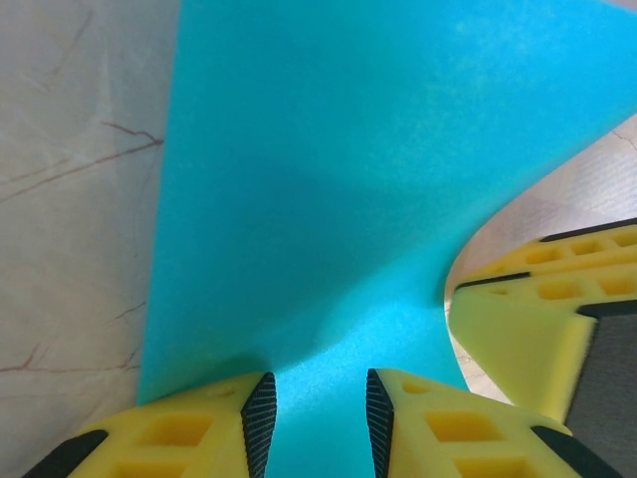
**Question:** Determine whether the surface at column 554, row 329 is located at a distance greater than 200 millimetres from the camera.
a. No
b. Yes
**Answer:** a.

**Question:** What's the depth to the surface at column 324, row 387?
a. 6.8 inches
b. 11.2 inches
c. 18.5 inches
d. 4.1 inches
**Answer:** d.

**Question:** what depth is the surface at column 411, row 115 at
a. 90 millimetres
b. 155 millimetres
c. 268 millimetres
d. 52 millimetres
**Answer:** a.

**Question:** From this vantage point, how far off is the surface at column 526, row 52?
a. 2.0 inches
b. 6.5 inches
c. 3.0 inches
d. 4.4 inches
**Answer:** d.

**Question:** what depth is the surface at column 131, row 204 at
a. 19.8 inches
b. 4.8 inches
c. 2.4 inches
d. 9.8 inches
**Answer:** c.

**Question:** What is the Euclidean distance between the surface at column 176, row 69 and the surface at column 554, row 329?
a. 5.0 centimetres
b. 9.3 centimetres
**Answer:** b.

